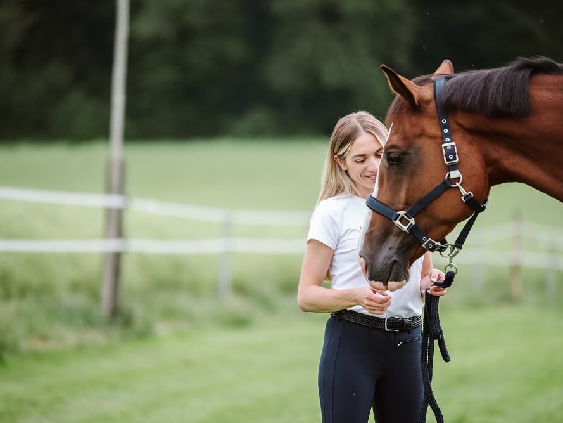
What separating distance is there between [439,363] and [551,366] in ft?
3.81

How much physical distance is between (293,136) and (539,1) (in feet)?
129

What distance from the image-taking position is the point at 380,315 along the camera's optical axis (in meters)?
5.03

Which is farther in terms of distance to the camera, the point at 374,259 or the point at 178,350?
the point at 178,350

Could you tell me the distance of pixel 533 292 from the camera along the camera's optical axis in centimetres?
2824

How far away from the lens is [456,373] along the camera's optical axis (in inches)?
485

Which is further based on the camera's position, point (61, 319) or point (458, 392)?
point (61, 319)

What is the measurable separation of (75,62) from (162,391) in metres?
48.6

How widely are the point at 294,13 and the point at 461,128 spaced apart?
181 ft

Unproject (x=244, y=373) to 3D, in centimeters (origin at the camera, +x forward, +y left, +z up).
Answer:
(1192, 34, -149)

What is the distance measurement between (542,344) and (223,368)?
483cm

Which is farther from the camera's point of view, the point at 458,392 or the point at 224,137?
the point at 224,137

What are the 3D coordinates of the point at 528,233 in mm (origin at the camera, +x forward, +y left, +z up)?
(31015, -5908, -530)

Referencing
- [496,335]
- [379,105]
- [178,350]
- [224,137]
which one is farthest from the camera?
[224,137]

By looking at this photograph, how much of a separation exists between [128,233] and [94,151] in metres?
20.2

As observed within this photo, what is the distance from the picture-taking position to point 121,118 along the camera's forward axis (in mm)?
15552

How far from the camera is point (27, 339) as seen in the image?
1254cm

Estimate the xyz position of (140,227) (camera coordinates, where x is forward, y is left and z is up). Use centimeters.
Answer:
(2215, 241, -27)

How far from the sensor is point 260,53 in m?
62.6

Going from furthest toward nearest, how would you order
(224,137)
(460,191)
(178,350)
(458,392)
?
(224,137)
(178,350)
(458,392)
(460,191)

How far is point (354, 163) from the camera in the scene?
5.27 metres

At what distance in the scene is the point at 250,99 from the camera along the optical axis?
6294 centimetres

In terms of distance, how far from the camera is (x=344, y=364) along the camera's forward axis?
4945 millimetres
